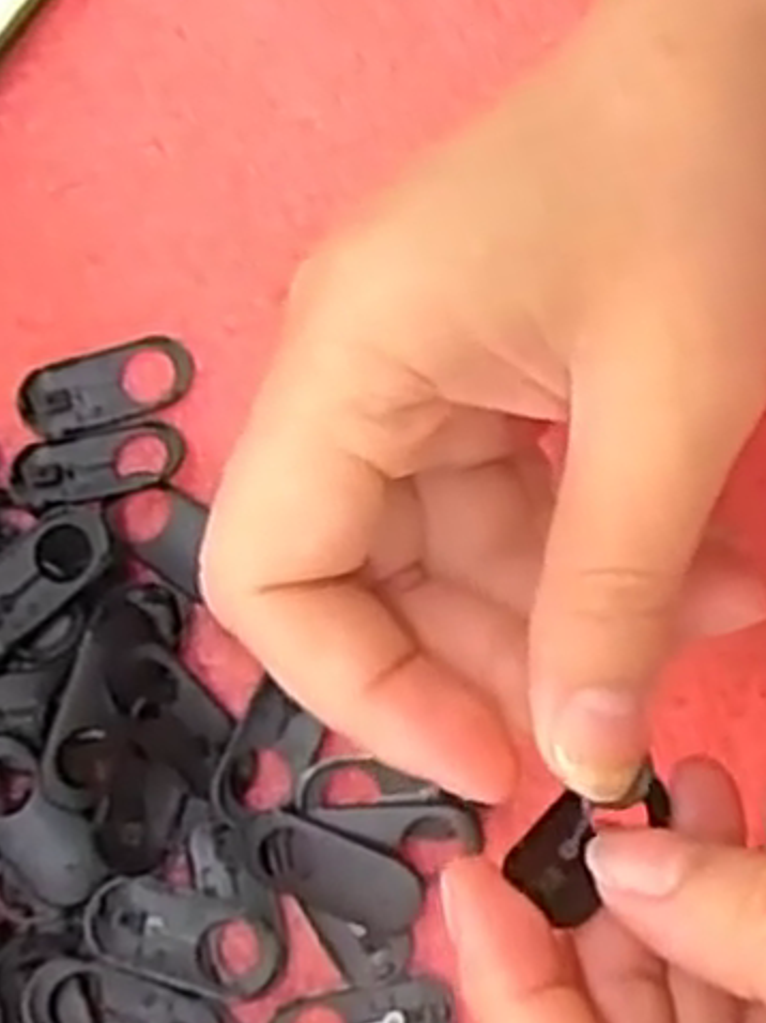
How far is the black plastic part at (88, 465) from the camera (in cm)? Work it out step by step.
Opposite edges: (10, 486), (185, 444)
Actual size ≈ 3.3 cm
Size in the image = √((185 − 10)² + (486 − 444)²) = 180 px
Focal length ≈ 1520 px
Depth = focal length × actual size ÷ size in the image = 1520 × 3.3 ÷ 180 = 27.9 cm
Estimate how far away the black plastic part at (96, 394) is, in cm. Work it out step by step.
Opposite edges: (19, 414), (194, 366)
Actual size ≈ 3.3 cm
Size in the image = √((194 − 19)² + (414 − 366)²) = 181 px
Depth = focal length × actual size ÷ size in the image = 1520 × 3.3 ÷ 181 = 27.7 cm
